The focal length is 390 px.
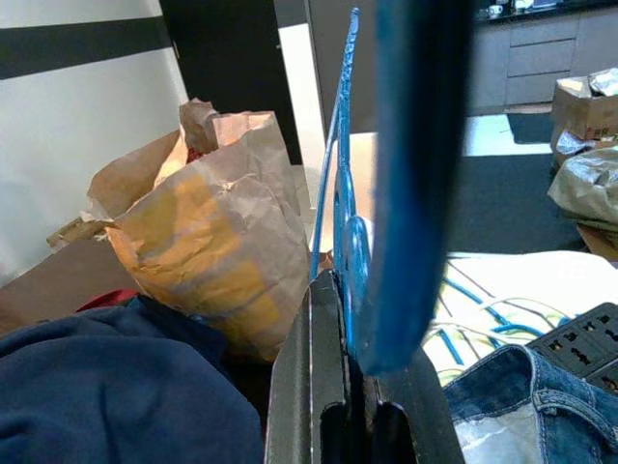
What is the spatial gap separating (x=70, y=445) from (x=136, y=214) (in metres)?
0.166

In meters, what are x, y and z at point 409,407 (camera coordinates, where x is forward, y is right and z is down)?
(0.065, 0.017, 0.031)

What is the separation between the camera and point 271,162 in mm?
421

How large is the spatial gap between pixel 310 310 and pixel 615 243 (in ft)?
5.280

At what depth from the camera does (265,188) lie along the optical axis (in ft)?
1.335

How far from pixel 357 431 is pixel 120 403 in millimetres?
265

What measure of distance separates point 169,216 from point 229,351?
0.596 ft

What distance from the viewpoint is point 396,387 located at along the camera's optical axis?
0.223ft

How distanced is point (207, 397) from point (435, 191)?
298mm

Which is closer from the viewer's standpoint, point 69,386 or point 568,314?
point 69,386

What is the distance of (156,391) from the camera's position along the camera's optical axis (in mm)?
289

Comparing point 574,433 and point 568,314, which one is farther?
point 568,314

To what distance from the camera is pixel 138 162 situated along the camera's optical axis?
434 millimetres

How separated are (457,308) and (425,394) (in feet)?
1.411

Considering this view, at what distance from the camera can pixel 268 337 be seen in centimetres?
41.3

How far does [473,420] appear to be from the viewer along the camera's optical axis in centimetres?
26.8

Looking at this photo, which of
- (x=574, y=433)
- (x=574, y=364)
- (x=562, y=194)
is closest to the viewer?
(x=574, y=433)

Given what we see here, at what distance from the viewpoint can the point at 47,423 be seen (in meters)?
0.246

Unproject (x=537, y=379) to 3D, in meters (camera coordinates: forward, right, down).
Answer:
(0.262, 0.155, 0.104)

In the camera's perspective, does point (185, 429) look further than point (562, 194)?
No

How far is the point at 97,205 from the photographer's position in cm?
37.1

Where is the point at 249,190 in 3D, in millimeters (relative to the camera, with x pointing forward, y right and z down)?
(388, -57, -33)

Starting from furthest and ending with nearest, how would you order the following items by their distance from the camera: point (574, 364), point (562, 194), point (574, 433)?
point (562, 194) > point (574, 364) > point (574, 433)
